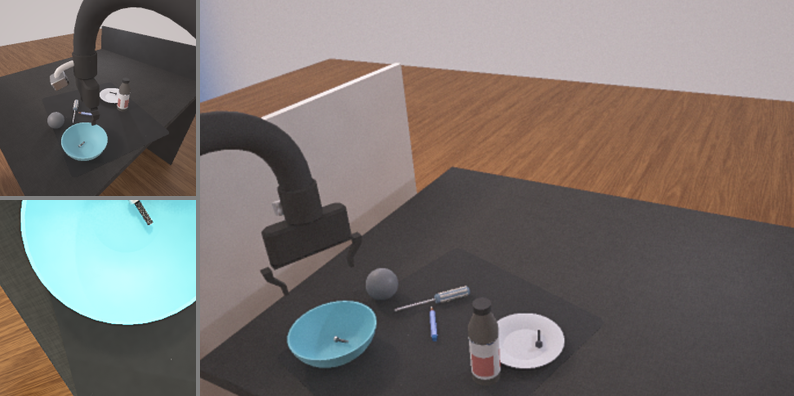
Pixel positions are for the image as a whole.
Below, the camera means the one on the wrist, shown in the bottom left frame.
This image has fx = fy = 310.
Q: What's the camera's distance to the spot at x=47, y=379 (cm)? Round it.
A: 144 centimeters
Q: How far off is the bolt at x=140, y=208 from whoever took this picture (cm)? Round it.
A: 25 centimeters
Q: Say the depth of the bowl at x=111, y=233. I need it in cm. Round it.
A: 27 centimeters
Q: the depth at the spot at x=63, y=305 (cm)? Round it.
A: 31 centimeters
Q: Tell me the distance between the camera and the spot at x=42, y=324. I need it in cm. Round it.
A: 32 centimeters
Q: What's the camera's distance to the spot at x=177, y=280 (cm)? Round it.
A: 26 centimeters
Q: What distance is the spot at x=20, y=280 from the camera at (cm)? Round it.
A: 30 centimeters
Q: How far is the spot at x=119, y=236 from where the picture was taken (cm)? Round it.
A: 27 centimeters
